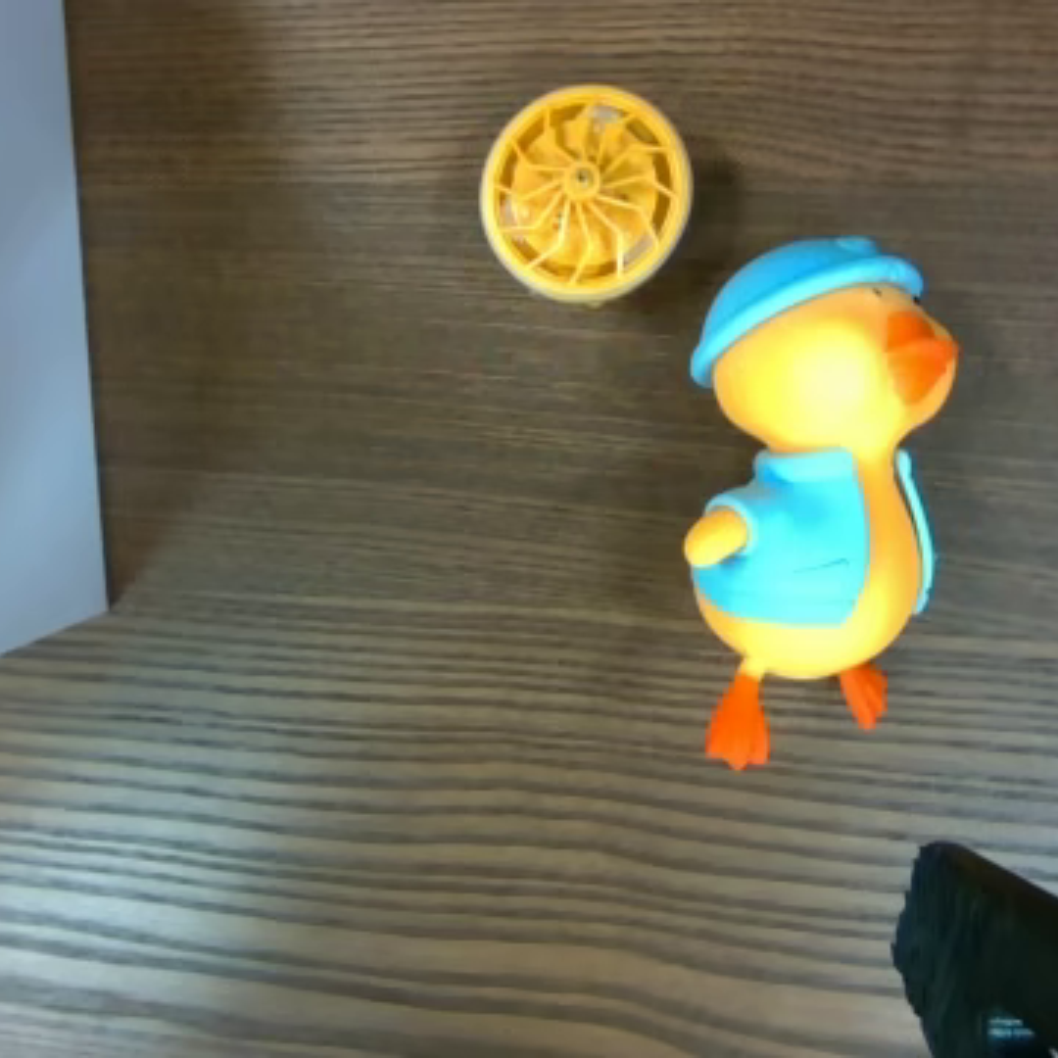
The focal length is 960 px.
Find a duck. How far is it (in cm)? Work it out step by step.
Position in the image: (827, 362)
Edge pixels: (814, 677), (828, 239)
Span in pixels = √((828 − 814)² + (677 − 239)²) = 438 px
Real span ≈ 10.0 cm
Depth = focal length × real span / span in pixels = 960 × 10.0 / 438 = 21.9 cm
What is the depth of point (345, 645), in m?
0.28
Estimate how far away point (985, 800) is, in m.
0.26
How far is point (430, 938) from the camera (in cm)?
29.1
